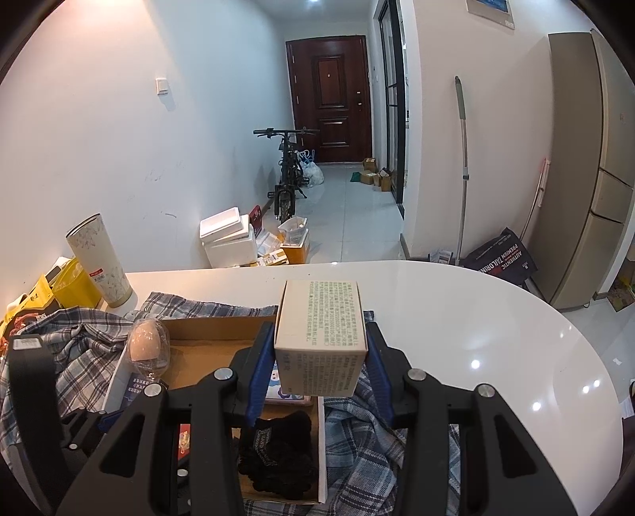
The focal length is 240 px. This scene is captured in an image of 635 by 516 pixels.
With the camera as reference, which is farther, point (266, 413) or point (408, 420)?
point (266, 413)

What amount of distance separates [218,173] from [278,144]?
1.524 meters

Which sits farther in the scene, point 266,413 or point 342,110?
point 342,110

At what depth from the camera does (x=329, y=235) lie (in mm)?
1955

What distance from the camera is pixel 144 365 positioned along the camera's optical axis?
8.16 inches

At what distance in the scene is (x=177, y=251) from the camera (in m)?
1.120

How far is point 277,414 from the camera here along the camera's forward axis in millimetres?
198

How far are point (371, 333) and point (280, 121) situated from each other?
3.290m

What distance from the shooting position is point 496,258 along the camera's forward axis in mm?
1194

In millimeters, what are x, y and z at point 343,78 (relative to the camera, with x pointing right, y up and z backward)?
(402, 2815, -2875)

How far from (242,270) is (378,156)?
3.264m

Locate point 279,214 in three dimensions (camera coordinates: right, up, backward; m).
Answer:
(-0.280, 0.378, -1.799)

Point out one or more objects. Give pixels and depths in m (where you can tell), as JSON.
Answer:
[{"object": "tall cabinet", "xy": [587, 167]}, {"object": "bicycle", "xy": [288, 175], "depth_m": 2.248}, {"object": "white rounded table", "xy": [476, 318], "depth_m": 0.276}, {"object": "white printed box", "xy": [322, 334], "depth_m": 0.107}]

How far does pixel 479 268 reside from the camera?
1.263 m

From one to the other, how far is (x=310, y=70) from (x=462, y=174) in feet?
10.348

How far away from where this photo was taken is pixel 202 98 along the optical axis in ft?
3.749

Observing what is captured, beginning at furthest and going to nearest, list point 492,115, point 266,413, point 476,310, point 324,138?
point 324,138 → point 492,115 → point 476,310 → point 266,413

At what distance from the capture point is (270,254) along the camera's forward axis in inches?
57.20
